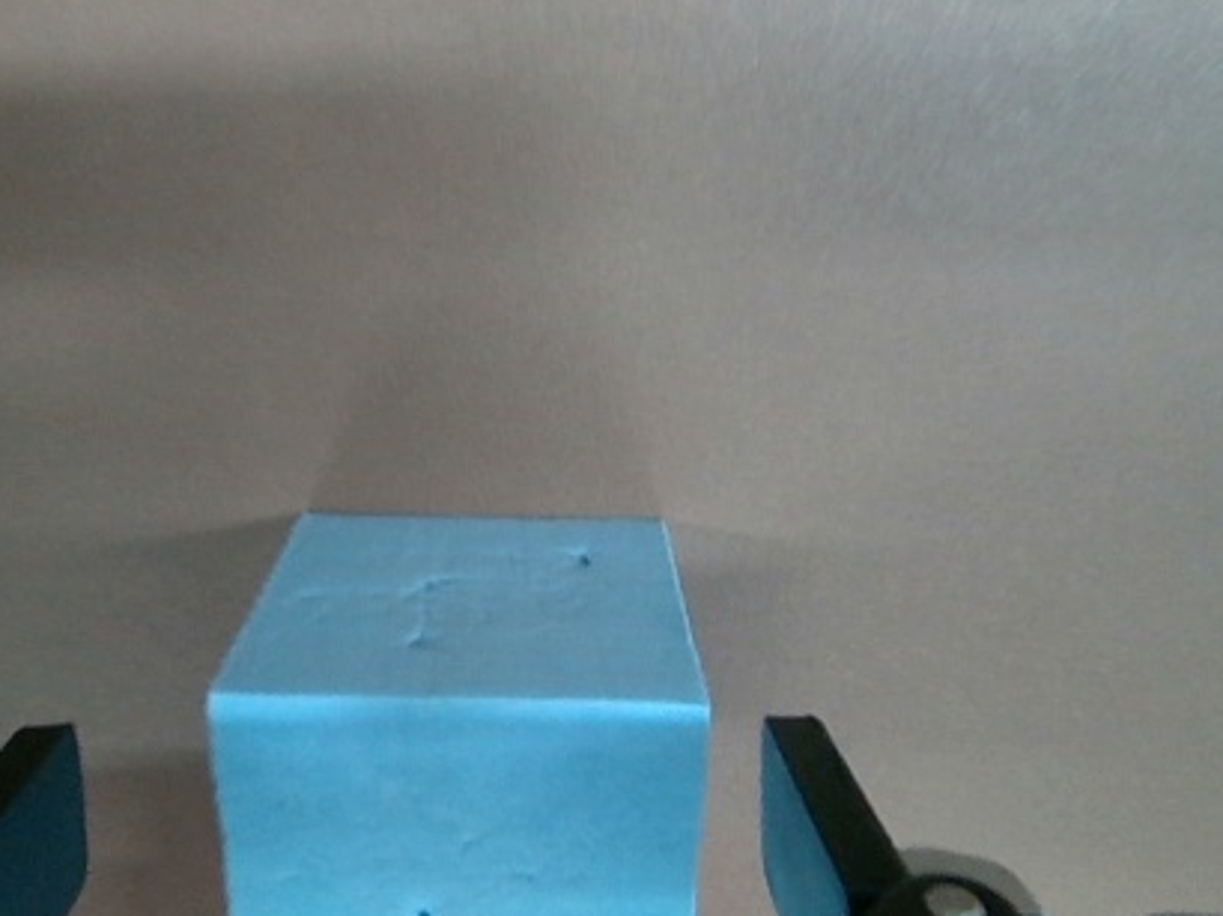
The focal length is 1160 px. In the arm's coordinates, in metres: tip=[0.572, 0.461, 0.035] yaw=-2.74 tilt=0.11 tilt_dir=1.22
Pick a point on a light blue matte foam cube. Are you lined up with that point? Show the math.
Light blue matte foam cube: at (463, 711)
Going straight down, the gripper lands at: (423, 741)
Offset right in the picture ≈ 0.009 m
Offset up in the picture ≈ 0.018 m
Picture right, in the arm's axes = (cos(yaw), sin(yaw)) = (cos(-2.74), sin(-2.74)) = (-0.920, -0.391)
Picture up, in the arm's axes = (-sin(yaw), cos(yaw)) = (0.391, -0.920)
Move = offset right · picture right + offset up · picture up = 0.009 · (-0.920, -0.391) + 0.018 · (0.391, -0.920) = (-0.001, -0.020) m
New position = tip + move = (0.572, 0.461) + (-0.001, -0.020) = (0.571, 0.441) m
Distance to move = √((-0.001)² + (-0.020)²) = 0.02002 m
Lined up (within 0.02 m)? 0.02002 ≥ 0.02, so no
